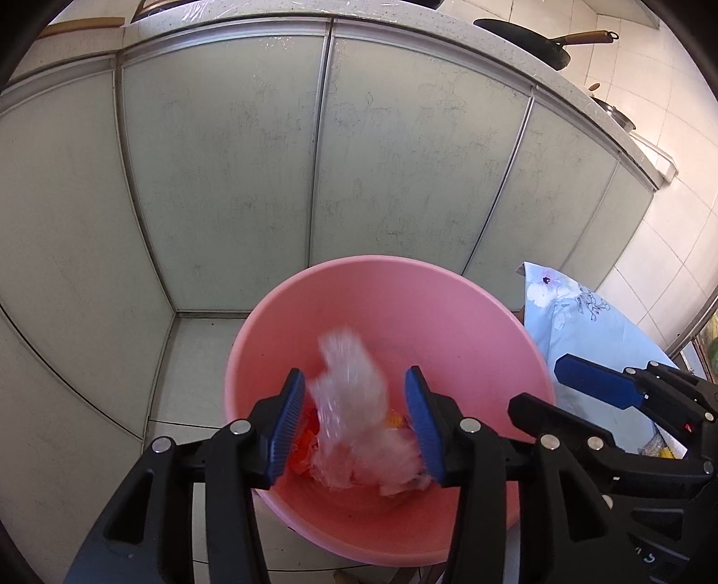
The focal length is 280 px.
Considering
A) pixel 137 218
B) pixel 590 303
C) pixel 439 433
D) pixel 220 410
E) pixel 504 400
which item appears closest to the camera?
pixel 439 433

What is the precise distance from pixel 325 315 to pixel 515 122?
527 mm

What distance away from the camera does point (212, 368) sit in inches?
23.96

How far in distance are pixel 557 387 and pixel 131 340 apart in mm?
691

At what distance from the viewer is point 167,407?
0.52 m

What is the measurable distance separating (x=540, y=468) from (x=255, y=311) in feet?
0.56

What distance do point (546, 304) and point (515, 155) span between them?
0.39 metres

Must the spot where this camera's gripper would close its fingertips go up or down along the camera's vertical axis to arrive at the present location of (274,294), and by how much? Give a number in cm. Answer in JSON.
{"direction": "up", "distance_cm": 4.2}

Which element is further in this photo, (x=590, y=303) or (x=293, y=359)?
(x=590, y=303)

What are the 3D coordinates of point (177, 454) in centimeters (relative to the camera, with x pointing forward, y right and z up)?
(6.0, -5.3, -4.4)

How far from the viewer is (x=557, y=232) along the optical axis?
615 millimetres

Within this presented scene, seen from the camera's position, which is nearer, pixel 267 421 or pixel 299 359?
pixel 267 421

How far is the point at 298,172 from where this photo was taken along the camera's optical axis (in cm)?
44.8

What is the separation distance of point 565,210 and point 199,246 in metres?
0.92

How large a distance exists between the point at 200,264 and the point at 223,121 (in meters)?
0.33

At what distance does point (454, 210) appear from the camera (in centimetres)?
55.0

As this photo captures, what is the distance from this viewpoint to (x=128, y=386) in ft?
1.34

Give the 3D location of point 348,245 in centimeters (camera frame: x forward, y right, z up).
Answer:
(58.7, -2.0, 12.8)

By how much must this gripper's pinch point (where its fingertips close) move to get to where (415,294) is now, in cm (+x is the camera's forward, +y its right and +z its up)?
(11.8, 5.3, 4.4)

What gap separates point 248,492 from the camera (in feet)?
0.18

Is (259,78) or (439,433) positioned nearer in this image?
(439,433)

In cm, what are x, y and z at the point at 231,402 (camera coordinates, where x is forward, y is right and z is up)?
(12.8, -6.6, -5.1)

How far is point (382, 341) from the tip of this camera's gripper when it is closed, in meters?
0.16

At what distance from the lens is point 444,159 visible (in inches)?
18.03

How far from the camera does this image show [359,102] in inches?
14.39

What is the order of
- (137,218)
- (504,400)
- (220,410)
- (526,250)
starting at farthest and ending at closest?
(526,250) > (220,410) > (137,218) > (504,400)

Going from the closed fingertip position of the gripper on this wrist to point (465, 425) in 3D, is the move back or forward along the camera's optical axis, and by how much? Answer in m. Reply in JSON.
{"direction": "back", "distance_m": 0.057}
